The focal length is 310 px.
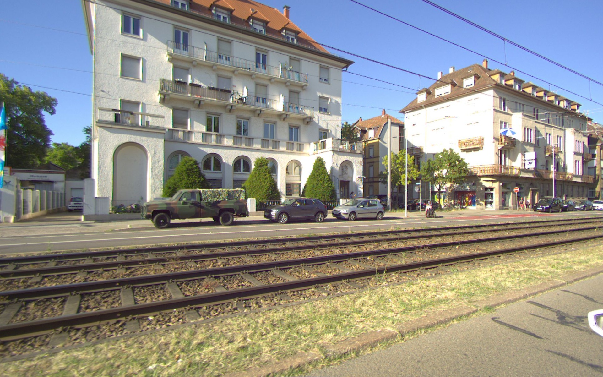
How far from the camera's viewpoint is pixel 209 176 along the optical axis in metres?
27.4

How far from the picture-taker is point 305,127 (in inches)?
1279

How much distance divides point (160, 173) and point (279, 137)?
12.6 metres

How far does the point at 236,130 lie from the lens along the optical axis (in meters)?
34.0

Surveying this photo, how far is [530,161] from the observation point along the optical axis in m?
41.3

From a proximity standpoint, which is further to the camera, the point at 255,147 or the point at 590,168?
the point at 590,168

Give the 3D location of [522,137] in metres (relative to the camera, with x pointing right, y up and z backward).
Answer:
(30.48, 7.12, -43.07)

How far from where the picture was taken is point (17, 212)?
17176mm

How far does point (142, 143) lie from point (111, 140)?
5.84ft

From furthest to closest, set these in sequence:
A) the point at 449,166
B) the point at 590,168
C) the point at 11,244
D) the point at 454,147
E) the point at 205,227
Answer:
the point at 590,168 → the point at 454,147 → the point at 449,166 → the point at 205,227 → the point at 11,244

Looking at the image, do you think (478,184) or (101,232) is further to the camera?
(478,184)

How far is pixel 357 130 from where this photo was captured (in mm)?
62141

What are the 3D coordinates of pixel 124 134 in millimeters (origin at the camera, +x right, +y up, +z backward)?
(-11846, 3570, -20457)

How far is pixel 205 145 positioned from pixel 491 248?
23.8 meters

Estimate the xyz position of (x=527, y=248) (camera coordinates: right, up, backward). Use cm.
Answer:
(636, -156, -881)

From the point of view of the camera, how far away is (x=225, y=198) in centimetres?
1729

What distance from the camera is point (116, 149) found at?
20561mm

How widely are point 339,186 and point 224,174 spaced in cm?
1122

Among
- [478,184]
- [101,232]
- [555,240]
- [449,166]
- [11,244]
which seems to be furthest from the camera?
[478,184]

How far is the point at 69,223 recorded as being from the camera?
15.9 metres

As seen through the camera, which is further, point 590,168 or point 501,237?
point 590,168

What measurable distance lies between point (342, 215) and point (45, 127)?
190ft

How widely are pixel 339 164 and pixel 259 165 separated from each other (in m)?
9.01
